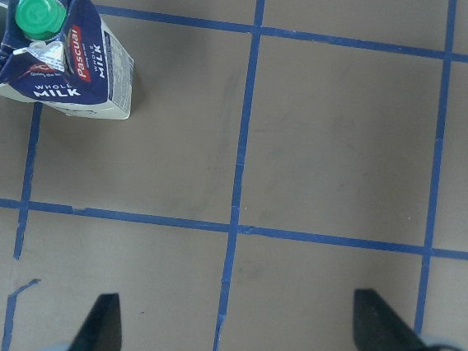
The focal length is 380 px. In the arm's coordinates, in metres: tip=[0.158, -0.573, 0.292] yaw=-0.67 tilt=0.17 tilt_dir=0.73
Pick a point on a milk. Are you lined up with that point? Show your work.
Milk: pixel (65, 55)
Going straight down, the gripper lands at: (210, 227)
Offset right in the image ≈ -0.103 m
Offset up in the image ≈ 0.140 m
Image right, in the arm's axes = (cos(yaw), sin(yaw)) = (cos(-0.67), sin(-0.67)) = (0.784, -0.621)
Image up, in the arm's axes = (-sin(yaw), cos(yaw)) = (0.621, 0.784)
Move = offset right · image right + offset up · image up = -0.103 · (0.784, -0.621) + 0.140 · (0.621, 0.784) = (0.006, 0.174) m
Target = tip + move = (0.158, -0.573) + (0.006, 0.174) = (0.164, -0.399) m
Length of the move = √(0.006² + 0.174²) = 0.174 m
Lined up (within 0.02 m)? 0.174 ≥ 0.02, so no
